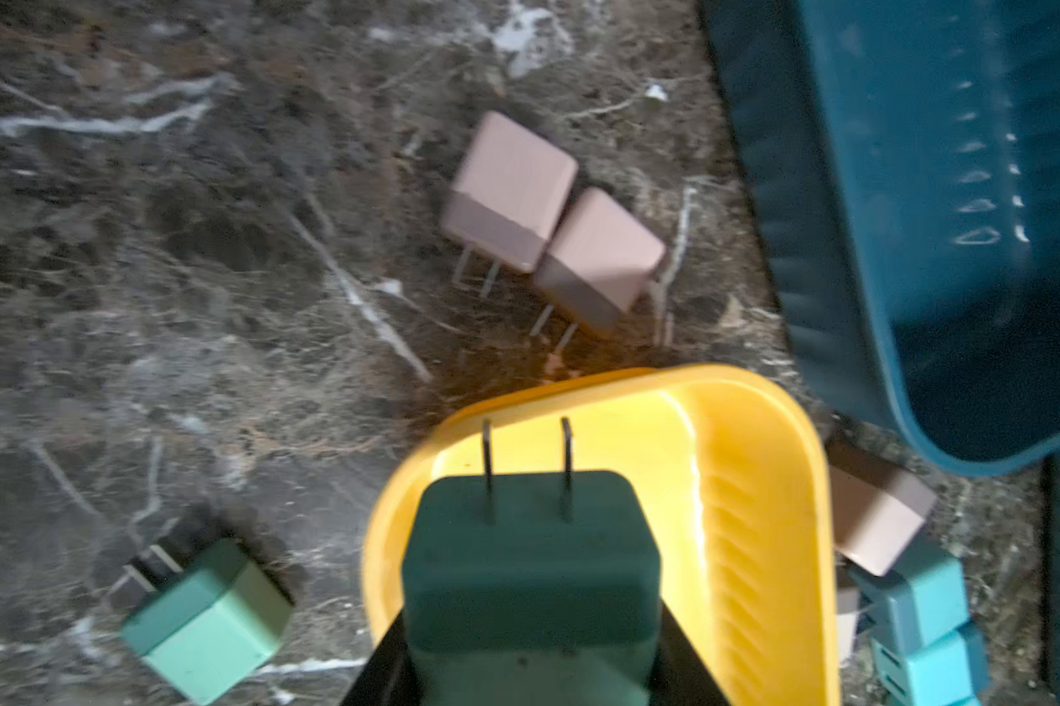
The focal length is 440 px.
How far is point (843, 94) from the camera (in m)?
0.202
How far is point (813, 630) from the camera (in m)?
0.168
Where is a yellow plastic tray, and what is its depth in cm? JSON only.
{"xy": [713, 445], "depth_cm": 20.6}
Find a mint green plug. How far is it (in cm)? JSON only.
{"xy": [205, 630], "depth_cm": 16.7}
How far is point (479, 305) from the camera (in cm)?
19.4
